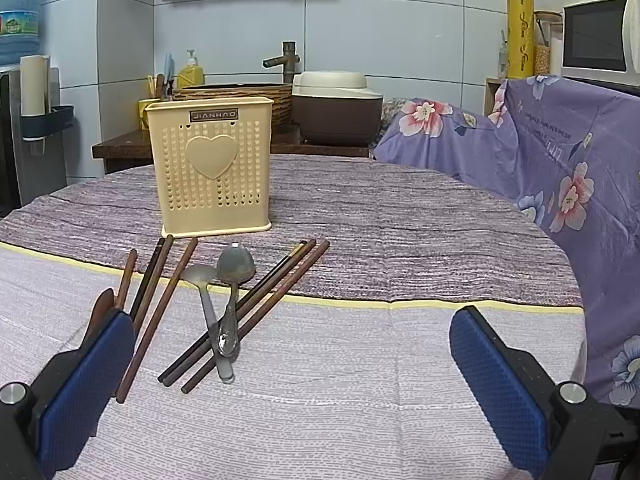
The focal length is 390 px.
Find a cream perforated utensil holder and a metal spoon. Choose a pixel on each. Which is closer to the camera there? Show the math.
Cream perforated utensil holder: pixel (210, 148), depth ≈ 42.4 cm
Metal spoon: pixel (199, 275), depth ≈ 36.4 cm
Depths: 36.4 < 42.4
Closer to the camera: metal spoon
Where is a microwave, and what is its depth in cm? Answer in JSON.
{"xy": [600, 58], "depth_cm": 71.7}
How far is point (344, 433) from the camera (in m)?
0.190
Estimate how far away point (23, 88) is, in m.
0.852
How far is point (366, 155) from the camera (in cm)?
97.4
